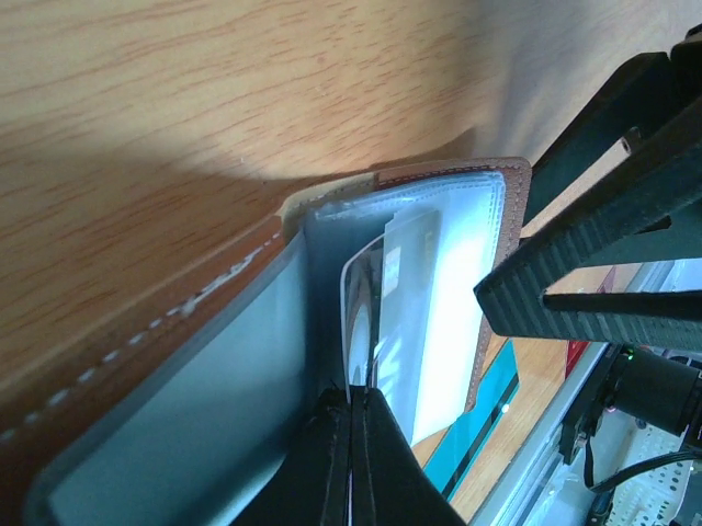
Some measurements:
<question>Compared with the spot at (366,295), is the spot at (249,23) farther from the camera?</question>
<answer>No.</answer>
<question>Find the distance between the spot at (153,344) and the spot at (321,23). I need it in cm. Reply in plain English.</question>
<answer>Straight-line distance, the spot at (153,344) to the spot at (321,23): 6.9 centimeters.</answer>
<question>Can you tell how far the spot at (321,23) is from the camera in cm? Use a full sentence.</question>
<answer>The camera depth at the spot at (321,23) is 8.3 centimeters.</answer>
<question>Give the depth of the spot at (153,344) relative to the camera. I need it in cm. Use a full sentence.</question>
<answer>From the lens, the spot at (153,344) is about 7.8 centimeters away.</answer>
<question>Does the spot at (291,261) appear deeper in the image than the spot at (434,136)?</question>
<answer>No.</answer>
